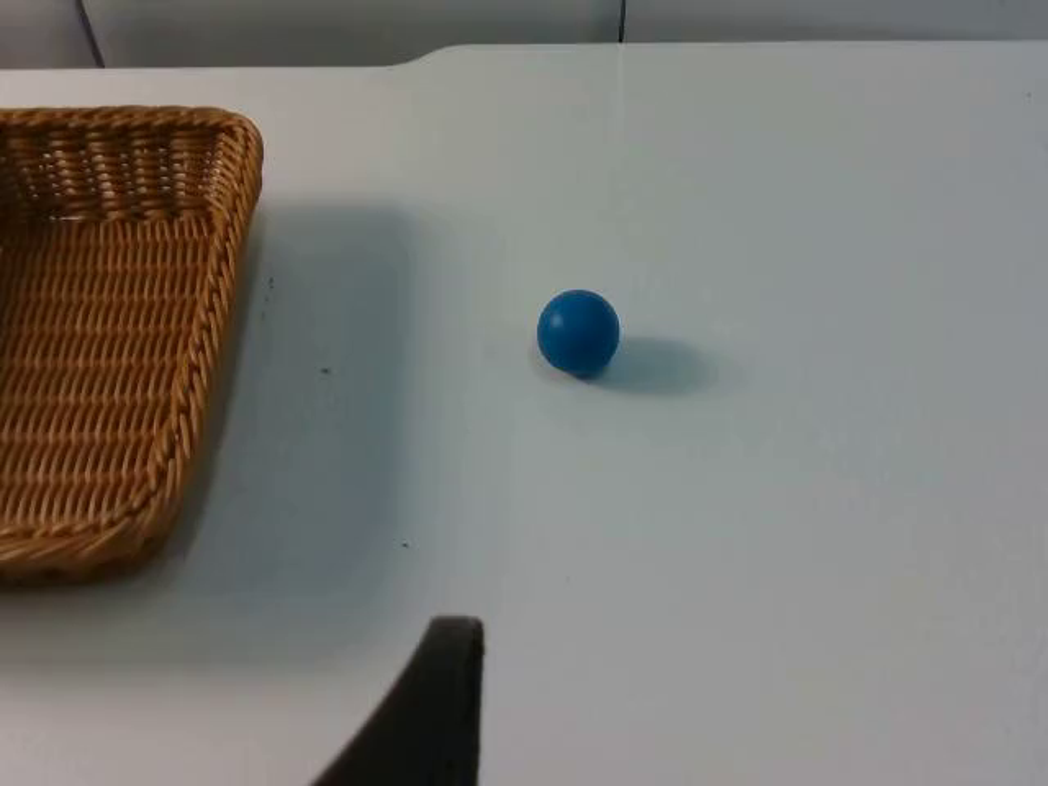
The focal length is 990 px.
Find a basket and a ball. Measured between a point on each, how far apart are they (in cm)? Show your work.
Basket: at (115, 328), depth: about 52.6 cm
Ball: at (578, 334), depth: about 49.4 cm
Gap across the image: about 24.1 cm
Depth gap = 52.6 - 49.4 = 3.2 cm
Distance = sqrt(gap across the image^2 + depth gap^2) = sqrt(24.1^2 + 3.2^2) = 24.3 cm
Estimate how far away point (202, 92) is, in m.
0.692
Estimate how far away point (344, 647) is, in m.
0.419
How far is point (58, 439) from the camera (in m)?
0.477
